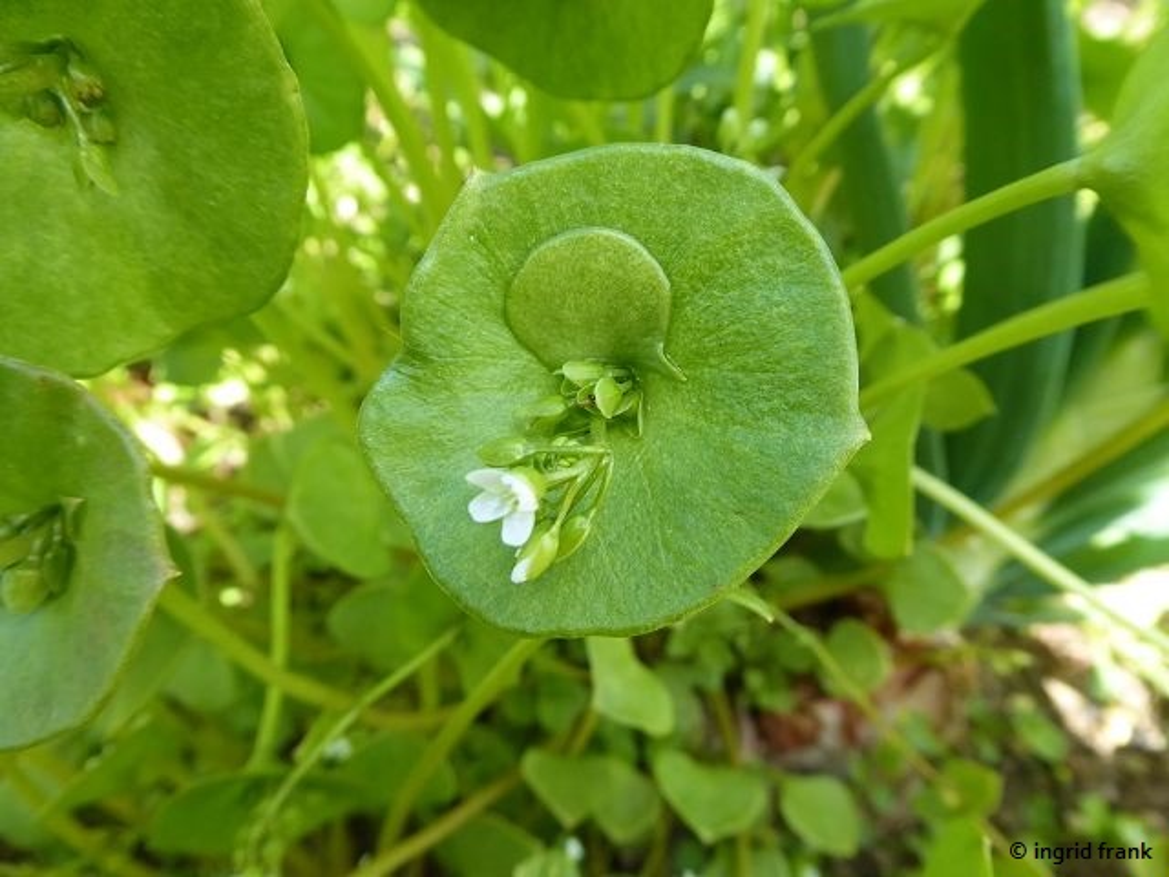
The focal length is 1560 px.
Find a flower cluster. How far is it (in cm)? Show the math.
Position in the image: (556, 466)
Edge pixels: (512, 580), (610, 366)
Apparent span = √((610 - 512)² + (580 - 366)²) = 235 px
True span ≈ 1.8 cm
Depth = focal length × true span / apparent span = 1560 × 1.8 / 235 = 11.9 cm
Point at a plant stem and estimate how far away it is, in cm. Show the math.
Position in the image: (1018, 331)
Edge pixels: (861, 393), (1146, 284)
Apparent span = √((1146 - 861)² + (393 - 284)²) = 305 px
True span ≈ 2.7 cm
Depth = focal length × true span / apparent span = 1560 × 2.7 / 305 = 13.8 cm
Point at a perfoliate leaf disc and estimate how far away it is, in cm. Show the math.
Position in the image: (689, 426)
Edge pixels: (433, 572), (799, 214)
Apparent span = √((799 - 433)² + (572 - 214)²) = 512 px
True span ≈ 3.8 cm
Depth = focal length × true span / apparent span = 1560 × 3.8 / 512 = 11.6 cm
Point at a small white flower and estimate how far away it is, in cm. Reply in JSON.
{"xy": [506, 501], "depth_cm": 11.7}
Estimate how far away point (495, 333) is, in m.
0.125
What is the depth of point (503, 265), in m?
0.121
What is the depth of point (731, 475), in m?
0.116
